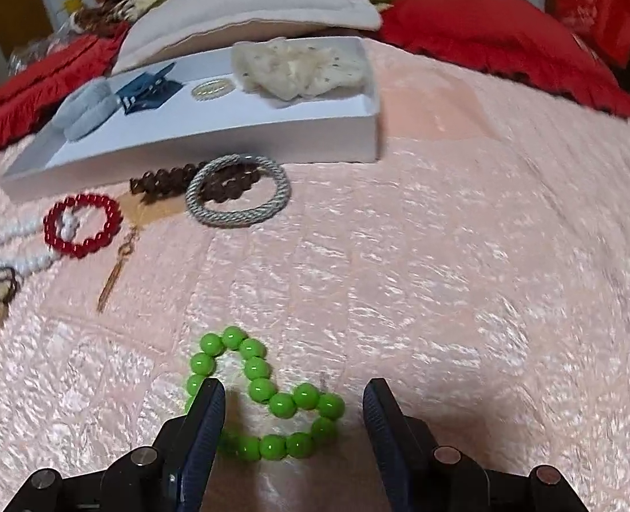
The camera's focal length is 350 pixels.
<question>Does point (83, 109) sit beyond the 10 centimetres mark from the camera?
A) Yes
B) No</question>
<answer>A</answer>
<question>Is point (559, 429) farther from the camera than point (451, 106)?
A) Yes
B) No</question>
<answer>B</answer>
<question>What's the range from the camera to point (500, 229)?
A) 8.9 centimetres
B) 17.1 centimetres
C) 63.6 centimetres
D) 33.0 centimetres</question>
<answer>B</answer>
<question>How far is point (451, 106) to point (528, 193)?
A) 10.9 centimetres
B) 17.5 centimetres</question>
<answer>A</answer>
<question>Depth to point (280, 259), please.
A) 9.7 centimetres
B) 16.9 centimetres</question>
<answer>B</answer>
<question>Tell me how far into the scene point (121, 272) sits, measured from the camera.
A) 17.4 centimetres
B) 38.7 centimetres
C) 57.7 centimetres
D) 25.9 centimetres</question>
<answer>A</answer>
